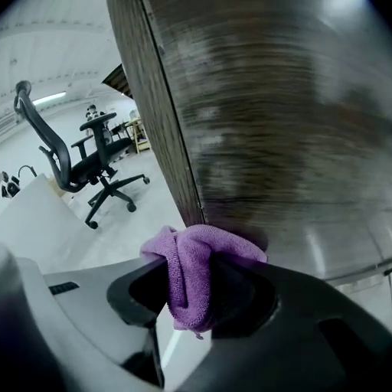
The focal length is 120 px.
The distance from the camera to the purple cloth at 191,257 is 88 millimeters.
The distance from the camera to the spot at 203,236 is 97 millimeters.
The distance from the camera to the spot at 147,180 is 1035 millimeters.
